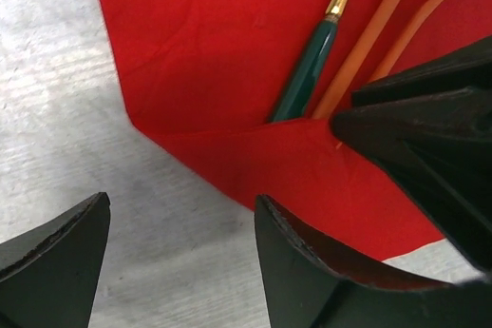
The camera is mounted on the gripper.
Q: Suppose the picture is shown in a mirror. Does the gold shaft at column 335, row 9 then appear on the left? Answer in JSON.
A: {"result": "yes"}
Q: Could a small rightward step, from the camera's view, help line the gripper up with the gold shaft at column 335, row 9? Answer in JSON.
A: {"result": "yes"}
